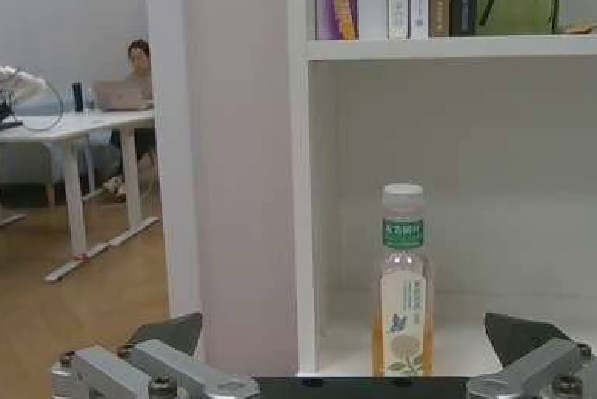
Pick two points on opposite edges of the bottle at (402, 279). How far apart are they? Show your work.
Real span ≈ 5.0 cm
Edge pixels: (379, 279), (431, 279)
Span in pixels = 431 - 379 = 52 px
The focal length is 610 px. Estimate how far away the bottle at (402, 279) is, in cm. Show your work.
Distance from the camera = focal length * real span / span in pixels = 610 * 5.0 / 52 = 58.7 cm
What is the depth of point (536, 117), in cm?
78.7
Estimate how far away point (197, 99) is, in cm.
86.3
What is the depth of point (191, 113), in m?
0.86
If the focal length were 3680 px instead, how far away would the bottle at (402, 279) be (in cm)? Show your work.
Distance from the camera = focal length * real span / span in pixels = 3680 * 5.0 / 52 = 353.8 cm
